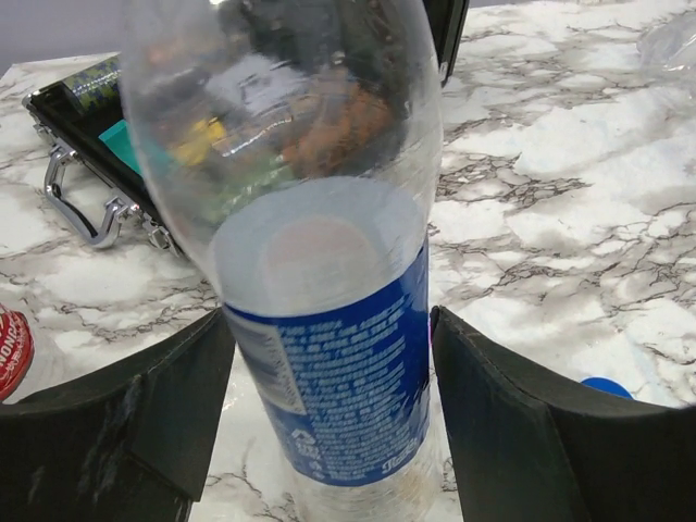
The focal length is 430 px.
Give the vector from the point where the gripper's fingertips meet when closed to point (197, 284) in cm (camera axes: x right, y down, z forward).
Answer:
(-9.5, -0.7, 13.1)

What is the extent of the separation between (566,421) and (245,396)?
0.198 metres

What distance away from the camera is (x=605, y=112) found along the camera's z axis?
0.365m

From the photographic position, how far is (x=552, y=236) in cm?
28.4

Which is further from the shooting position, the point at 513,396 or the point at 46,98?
the point at 46,98

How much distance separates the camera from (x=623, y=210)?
0.294 metres

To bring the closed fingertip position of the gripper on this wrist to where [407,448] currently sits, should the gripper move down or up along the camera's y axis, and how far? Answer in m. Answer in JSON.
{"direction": "down", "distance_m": 0.037}

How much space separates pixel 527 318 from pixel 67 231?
331 millimetres

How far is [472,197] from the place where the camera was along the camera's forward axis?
312mm

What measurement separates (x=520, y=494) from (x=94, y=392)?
7.9cm

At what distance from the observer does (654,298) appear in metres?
0.250

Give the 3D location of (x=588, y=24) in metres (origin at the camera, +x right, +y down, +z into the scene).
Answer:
(0.265, -0.269, 0.468)

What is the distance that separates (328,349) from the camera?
9.8 cm

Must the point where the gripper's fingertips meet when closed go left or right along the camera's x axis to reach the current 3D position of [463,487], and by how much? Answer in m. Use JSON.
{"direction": "right", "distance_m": 0.036}

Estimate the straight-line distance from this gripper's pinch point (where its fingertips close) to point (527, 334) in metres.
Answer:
0.142

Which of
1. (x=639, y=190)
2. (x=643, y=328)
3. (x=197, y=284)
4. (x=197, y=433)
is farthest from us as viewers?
(x=639, y=190)

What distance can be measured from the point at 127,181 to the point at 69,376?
13.2 cm

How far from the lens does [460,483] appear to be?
0.114 meters

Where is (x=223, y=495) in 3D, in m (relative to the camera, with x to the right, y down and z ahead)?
(-0.061, 0.109, 0.201)

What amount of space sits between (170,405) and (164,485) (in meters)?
0.017

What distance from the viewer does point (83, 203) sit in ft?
1.102

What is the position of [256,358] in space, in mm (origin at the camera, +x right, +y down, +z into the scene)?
(-24, 23, 106)

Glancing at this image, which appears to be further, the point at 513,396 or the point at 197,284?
the point at 197,284

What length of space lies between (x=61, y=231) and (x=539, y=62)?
1.507 ft

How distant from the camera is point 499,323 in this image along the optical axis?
0.247 metres

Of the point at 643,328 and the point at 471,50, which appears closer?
the point at 643,328

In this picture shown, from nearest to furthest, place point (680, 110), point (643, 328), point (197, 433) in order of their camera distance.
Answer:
point (197, 433) → point (643, 328) → point (680, 110)
